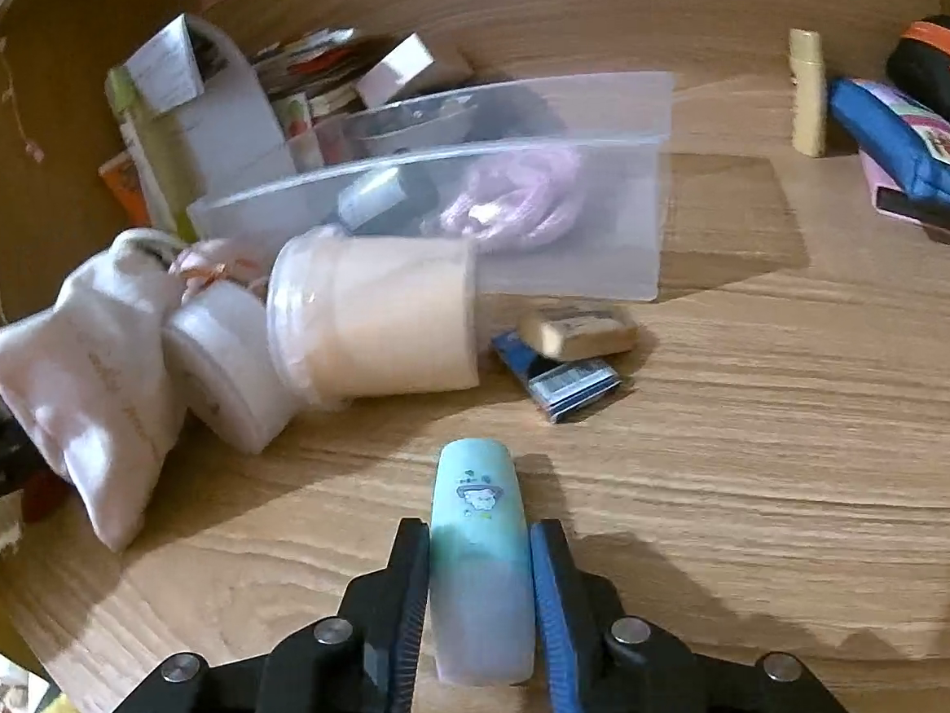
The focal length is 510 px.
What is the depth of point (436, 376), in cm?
16.4
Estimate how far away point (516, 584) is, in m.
0.103
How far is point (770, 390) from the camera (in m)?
0.150
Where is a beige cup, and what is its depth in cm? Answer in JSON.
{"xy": [385, 314], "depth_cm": 15.3}
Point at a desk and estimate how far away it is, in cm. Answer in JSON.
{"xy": [809, 441], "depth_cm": 13.2}
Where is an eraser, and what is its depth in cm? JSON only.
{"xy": [578, 330], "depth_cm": 16.5}
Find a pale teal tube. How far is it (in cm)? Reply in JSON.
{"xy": [481, 564], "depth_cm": 10.5}
